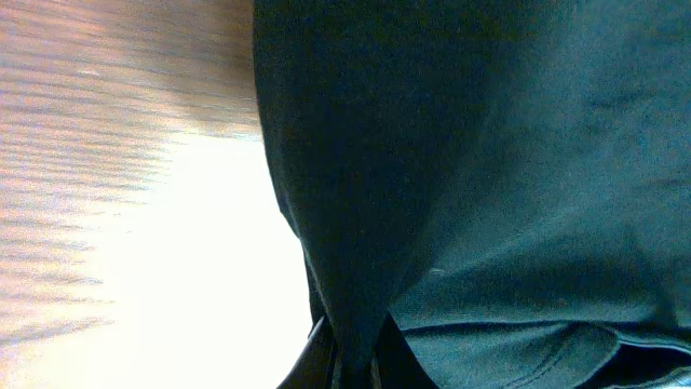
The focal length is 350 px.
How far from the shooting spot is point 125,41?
11.0 centimetres

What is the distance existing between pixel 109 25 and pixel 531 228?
19.3cm

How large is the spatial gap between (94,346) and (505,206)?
0.637 ft

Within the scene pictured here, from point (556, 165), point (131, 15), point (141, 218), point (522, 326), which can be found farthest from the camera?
point (522, 326)

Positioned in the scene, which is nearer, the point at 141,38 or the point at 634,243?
the point at 141,38

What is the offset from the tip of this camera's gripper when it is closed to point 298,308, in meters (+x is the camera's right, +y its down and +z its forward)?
(-0.023, 0.020, 0.069)

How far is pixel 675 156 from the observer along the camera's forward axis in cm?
17.5

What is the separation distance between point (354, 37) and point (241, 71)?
0.042 m

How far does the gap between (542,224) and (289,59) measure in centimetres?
14.5

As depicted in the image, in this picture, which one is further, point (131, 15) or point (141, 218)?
point (141, 218)

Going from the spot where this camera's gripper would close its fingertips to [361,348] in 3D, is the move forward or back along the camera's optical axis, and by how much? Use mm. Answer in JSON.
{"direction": "back", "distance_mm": 22}

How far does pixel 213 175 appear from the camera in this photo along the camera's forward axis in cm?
13.2

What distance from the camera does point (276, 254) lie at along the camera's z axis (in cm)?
15.1

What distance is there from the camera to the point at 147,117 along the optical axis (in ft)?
0.394

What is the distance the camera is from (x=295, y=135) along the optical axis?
5.21 inches

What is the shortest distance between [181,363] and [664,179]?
0.259 meters

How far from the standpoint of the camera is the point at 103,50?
0.361ft

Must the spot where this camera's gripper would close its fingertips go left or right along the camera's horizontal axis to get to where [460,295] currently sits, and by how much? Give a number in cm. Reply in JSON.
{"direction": "right", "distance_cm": 5.8}

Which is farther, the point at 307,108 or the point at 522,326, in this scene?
the point at 522,326

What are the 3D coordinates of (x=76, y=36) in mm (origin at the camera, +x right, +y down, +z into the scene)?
(-84, -49, 107)

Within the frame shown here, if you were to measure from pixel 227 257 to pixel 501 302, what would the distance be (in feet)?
0.465

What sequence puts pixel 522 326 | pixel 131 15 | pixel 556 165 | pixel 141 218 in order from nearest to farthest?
pixel 131 15 < pixel 141 218 < pixel 556 165 < pixel 522 326

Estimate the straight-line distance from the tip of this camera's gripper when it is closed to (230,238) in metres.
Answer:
0.070

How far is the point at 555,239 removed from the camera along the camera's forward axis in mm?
186

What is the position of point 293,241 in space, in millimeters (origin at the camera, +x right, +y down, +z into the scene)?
(-24, 20, 150)

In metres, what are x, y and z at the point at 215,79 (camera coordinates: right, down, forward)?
(-0.046, -0.040, 0.120)

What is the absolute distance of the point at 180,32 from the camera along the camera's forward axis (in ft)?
0.369
